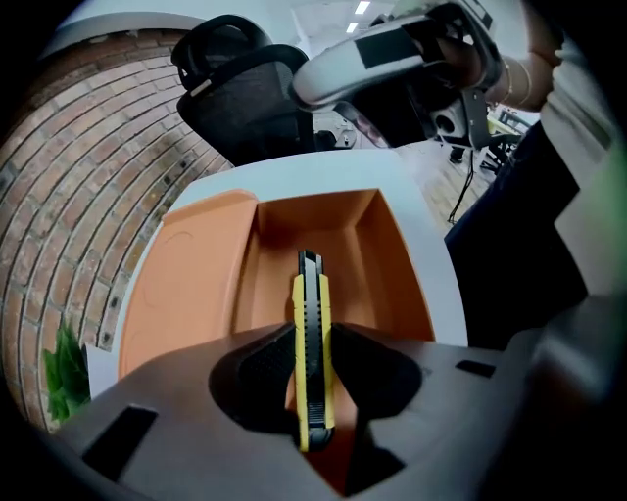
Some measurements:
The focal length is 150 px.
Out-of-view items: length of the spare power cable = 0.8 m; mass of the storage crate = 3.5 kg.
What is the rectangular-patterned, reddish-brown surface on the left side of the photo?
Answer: It is a brick wall.
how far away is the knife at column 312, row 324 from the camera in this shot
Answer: 10.3 centimeters, roughly.
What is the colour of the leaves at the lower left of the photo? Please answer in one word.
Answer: Green
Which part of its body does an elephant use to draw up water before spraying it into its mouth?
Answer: Its trunk
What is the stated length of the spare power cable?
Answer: 0.8 m
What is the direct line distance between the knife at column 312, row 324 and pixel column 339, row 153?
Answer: They're about 34.3 centimeters apart.
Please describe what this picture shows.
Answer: A gripper holds a utility knife above an open orange box on a white table, with an office chair, a brick wall and part of a person holding a device in the background.
